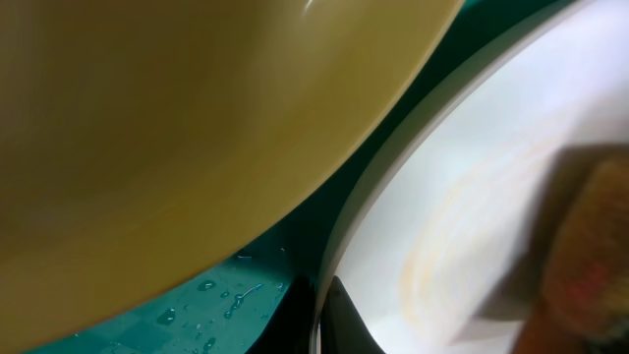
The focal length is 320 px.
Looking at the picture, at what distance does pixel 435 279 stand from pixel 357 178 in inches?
2.15

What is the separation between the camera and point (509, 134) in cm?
9.1

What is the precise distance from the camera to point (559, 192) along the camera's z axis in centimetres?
10.9

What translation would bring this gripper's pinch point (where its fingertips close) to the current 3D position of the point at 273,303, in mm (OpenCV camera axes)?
(-12, 7, 7)

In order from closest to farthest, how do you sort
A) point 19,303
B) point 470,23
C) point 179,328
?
point 19,303
point 470,23
point 179,328

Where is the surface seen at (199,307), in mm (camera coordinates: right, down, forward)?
(-35, 39, 96)

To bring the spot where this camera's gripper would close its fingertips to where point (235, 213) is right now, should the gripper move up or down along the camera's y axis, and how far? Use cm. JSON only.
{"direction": "up", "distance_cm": 2.7}

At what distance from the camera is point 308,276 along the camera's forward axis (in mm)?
100

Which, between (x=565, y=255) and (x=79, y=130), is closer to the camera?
(x=79, y=130)

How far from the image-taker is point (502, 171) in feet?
0.322

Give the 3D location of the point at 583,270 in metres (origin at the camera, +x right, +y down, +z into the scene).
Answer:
(0.086, 0.030, 0.102)

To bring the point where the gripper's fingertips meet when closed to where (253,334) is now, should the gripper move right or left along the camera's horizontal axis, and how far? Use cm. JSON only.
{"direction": "left", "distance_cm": 2.0}

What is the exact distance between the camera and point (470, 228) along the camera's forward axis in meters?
0.106

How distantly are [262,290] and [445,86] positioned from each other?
0.257ft

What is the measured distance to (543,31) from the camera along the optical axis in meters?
0.077

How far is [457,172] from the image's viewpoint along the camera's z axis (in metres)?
0.093

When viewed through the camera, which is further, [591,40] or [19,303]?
[591,40]

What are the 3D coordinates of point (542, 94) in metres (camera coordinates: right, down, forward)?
(0.063, -0.023, 0.087)

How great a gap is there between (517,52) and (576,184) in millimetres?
60

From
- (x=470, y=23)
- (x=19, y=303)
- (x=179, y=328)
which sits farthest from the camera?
(x=179, y=328)

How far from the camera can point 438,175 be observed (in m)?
0.091

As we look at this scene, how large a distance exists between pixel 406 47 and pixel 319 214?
5.2cm

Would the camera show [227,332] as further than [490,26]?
Yes

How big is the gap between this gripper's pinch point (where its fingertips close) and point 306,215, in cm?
2.4

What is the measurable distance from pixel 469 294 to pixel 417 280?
1.19 inches

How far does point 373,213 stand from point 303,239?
0.021m

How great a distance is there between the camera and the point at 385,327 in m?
0.117
